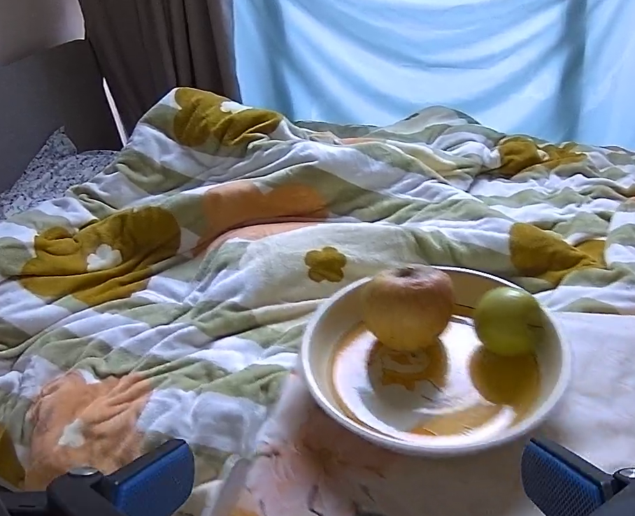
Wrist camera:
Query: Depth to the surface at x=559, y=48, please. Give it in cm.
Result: ~133.5 cm
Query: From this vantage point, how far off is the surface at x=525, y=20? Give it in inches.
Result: ~52.0 in
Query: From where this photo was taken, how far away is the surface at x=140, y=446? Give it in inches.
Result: ~23.2 in
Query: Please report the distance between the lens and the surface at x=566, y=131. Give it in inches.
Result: ~57.1 in
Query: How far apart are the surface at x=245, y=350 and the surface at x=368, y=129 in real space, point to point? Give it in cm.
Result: ~87.1 cm
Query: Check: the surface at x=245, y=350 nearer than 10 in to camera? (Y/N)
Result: N
